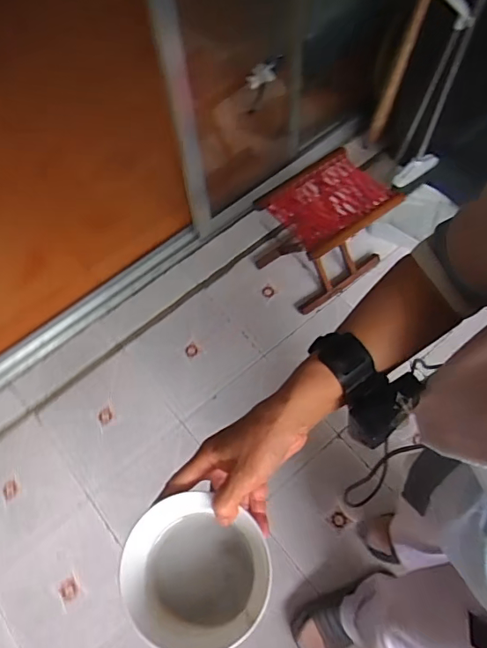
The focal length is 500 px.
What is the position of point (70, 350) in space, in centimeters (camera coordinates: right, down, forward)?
(-50.0, 7.8, 145.1)

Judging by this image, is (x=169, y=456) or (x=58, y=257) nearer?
(x=169, y=456)

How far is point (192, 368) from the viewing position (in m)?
1.44

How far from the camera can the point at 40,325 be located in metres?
1.48

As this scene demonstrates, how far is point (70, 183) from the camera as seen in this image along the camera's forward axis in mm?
1681

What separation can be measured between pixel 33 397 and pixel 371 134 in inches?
53.55

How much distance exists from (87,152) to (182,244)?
51.5 centimetres

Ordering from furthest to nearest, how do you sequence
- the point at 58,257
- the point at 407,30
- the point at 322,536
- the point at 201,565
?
the point at 58,257 > the point at 407,30 > the point at 322,536 > the point at 201,565

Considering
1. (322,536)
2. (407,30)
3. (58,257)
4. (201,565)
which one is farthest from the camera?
(58,257)

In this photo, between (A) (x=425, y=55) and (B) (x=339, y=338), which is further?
(A) (x=425, y=55)

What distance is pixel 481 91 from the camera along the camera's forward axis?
4.325 feet

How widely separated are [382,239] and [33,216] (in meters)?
1.12

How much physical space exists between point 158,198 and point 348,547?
3.769 feet

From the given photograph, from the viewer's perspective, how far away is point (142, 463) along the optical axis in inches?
51.71

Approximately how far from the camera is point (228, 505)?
39.7 centimetres

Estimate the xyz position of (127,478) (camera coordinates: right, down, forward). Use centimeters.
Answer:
(-30.0, 39.8, 129.6)

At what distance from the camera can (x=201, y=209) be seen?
1.59 metres

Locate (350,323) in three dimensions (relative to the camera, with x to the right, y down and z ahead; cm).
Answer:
(9.6, 0.0, 44.9)

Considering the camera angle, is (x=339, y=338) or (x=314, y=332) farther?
(x=314, y=332)

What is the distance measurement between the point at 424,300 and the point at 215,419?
38.89 inches

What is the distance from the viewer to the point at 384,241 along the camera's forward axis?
158.7 centimetres

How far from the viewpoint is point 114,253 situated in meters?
1.55

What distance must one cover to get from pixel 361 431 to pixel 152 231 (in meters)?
1.28
